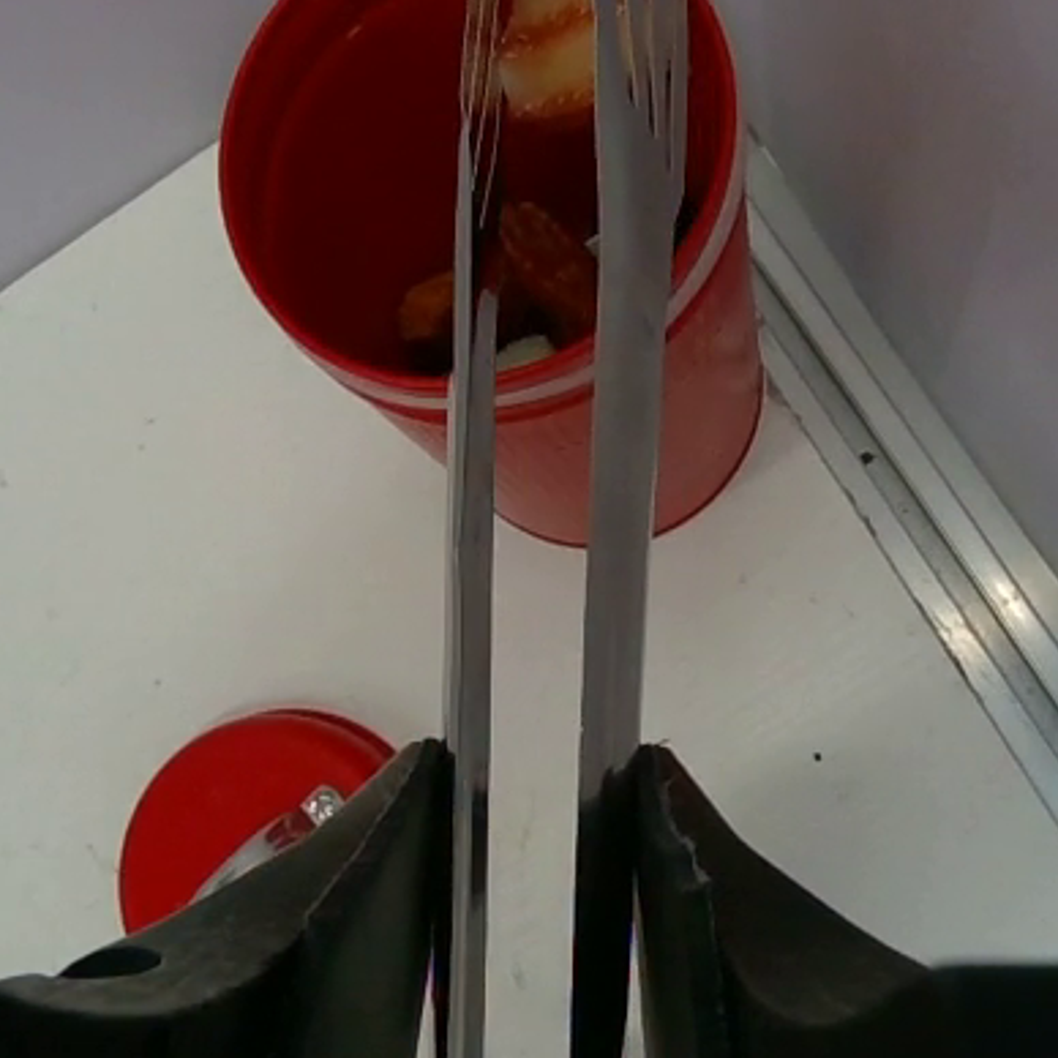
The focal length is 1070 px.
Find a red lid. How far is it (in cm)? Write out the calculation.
Pixel: (246, 775)
Endpoints: (121, 869), (343, 720)
Size in the image = √((343 − 121)² + (869 − 720)²) = 267 px
Real size ≈ 8.8 cm
Distance from the camera = focal length × real size ÷ size in the image = 1070 × 8.8 ÷ 267 = 35.3 cm
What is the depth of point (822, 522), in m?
0.339
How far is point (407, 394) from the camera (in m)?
0.209
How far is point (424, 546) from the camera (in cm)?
36.4
